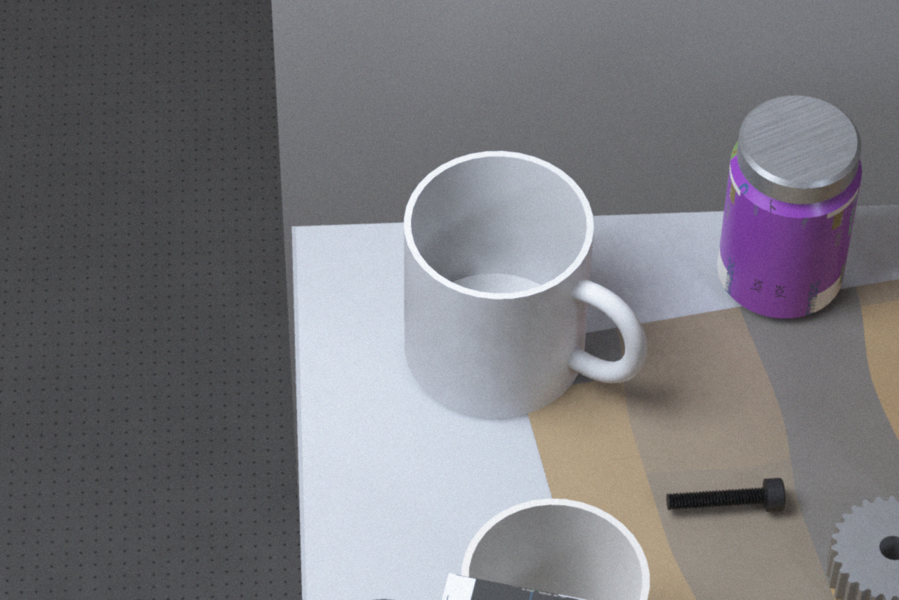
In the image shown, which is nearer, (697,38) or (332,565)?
(332,565)

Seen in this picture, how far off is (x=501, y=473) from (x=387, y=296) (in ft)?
0.374

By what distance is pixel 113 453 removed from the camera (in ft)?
7.240

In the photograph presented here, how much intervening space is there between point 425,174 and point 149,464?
1.348 feet

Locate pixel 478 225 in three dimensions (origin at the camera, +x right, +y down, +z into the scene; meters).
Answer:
(0.014, -0.035, 1.430)

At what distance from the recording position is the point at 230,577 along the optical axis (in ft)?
7.033

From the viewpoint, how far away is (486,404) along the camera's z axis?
4.610 ft

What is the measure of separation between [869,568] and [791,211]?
166 mm

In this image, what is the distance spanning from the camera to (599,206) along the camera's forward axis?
76.19 inches

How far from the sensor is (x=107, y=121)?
94.39 inches

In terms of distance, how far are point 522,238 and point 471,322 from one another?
9.0 cm

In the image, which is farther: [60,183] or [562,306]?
[60,183]

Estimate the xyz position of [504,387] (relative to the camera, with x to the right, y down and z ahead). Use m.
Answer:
(0.025, 0.040, 1.395)

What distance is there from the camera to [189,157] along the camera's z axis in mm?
2376

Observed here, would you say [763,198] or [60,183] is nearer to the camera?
[763,198]

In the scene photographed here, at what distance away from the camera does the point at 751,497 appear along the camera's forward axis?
1.376 m

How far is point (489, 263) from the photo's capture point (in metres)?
1.454

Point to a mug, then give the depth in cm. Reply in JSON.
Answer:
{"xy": [501, 250], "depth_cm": 144.6}
